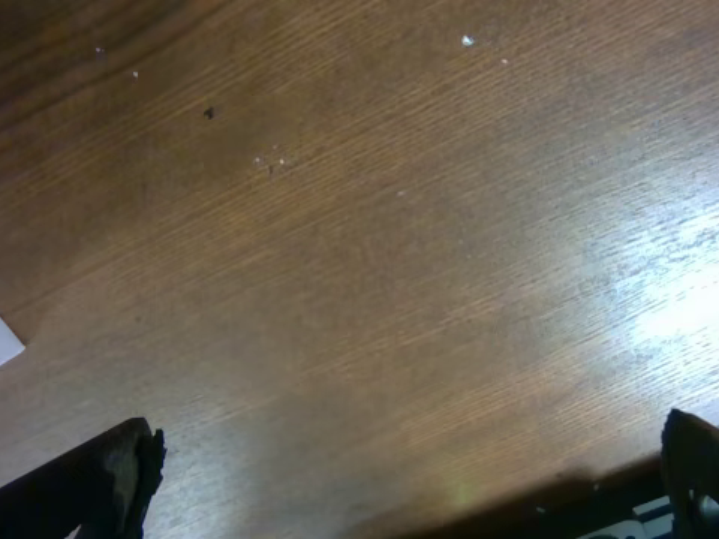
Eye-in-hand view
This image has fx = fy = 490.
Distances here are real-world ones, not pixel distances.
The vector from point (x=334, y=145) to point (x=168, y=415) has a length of 18.2 cm.
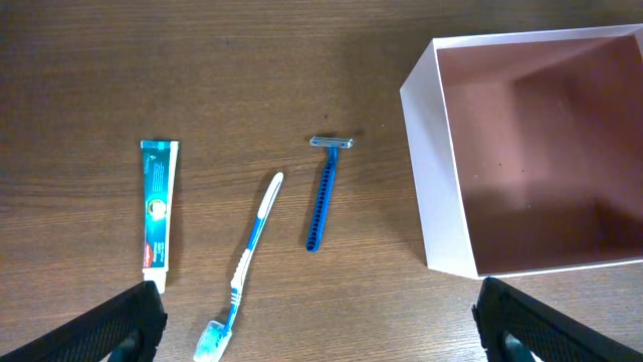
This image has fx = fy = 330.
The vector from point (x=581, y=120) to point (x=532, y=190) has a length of 9.6 cm.
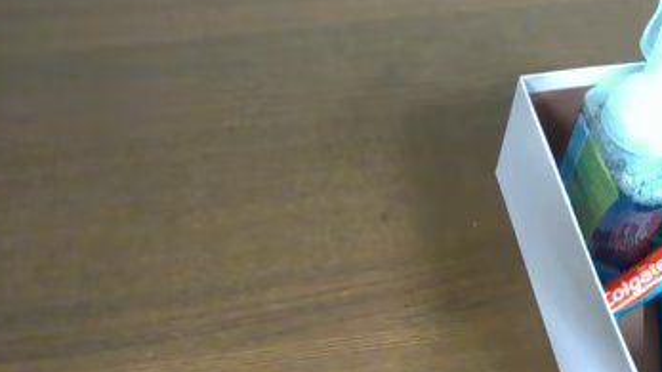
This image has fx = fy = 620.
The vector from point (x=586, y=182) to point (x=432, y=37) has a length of 23.0 cm.
